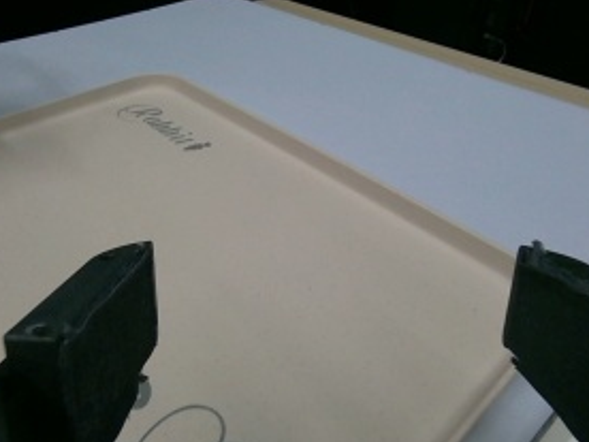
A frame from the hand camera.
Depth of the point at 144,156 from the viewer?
0.334 m
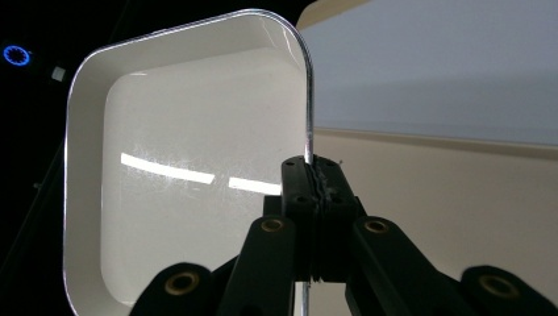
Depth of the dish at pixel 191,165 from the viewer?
0.197 m
